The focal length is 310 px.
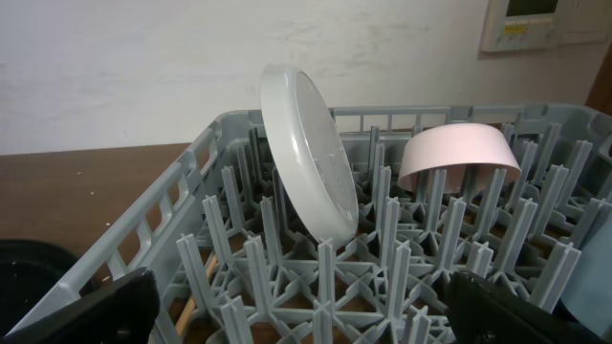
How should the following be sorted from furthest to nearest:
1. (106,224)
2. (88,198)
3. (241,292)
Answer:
(88,198), (106,224), (241,292)

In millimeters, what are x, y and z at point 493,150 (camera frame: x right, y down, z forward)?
(175, -19, 283)

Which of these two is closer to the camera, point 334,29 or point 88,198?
point 88,198

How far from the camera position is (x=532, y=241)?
324 millimetres

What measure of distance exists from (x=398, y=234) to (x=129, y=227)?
10.24 inches

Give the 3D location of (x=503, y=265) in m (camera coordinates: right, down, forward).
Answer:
(0.180, 0.084, 0.276)

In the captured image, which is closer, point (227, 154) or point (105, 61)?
point (227, 154)

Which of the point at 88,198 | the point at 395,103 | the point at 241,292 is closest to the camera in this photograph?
the point at 241,292

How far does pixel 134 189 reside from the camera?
484mm

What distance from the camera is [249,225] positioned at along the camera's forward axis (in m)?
0.37

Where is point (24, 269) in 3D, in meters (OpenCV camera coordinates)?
(-0.306, 0.108, 0.338)

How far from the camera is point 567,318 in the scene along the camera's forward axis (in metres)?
0.24

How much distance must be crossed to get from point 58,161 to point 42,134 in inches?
2.83

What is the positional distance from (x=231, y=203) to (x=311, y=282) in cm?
12.3

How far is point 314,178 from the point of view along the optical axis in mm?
224

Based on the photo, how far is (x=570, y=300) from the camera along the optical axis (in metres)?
0.23

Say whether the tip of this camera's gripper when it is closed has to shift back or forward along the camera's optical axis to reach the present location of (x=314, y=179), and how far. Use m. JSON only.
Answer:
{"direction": "forward", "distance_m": 0.129}

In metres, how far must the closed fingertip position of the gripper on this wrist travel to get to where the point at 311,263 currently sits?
0.22

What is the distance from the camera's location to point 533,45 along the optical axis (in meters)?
0.53

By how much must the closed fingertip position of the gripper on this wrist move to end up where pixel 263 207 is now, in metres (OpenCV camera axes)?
(-0.034, -0.003, 0.175)

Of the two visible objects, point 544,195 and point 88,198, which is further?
point 88,198

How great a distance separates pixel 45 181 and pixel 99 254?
0.44 meters

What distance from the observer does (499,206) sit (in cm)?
34.8

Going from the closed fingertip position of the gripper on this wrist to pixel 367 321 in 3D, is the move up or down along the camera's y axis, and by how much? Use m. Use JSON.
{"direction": "down", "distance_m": 0.088}

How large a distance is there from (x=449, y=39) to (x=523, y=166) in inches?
11.61

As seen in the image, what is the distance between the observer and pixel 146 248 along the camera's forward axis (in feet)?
0.88

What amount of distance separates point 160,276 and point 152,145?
0.42 m
